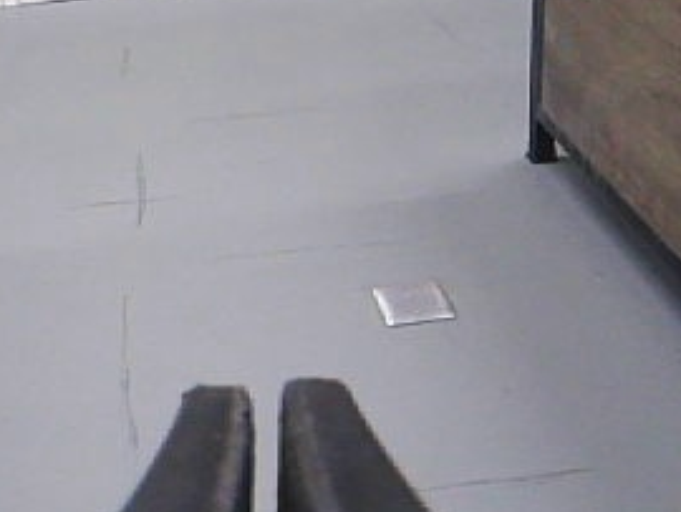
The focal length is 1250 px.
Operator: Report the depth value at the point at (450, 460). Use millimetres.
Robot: 1701 millimetres
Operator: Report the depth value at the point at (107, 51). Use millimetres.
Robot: 3366 millimetres
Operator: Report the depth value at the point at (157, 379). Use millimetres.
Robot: 1908 millimetres
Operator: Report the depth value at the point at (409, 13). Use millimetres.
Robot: 3536 millimetres
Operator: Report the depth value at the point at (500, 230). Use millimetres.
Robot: 2300 millimetres
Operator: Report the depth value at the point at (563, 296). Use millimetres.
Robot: 2074 millimetres
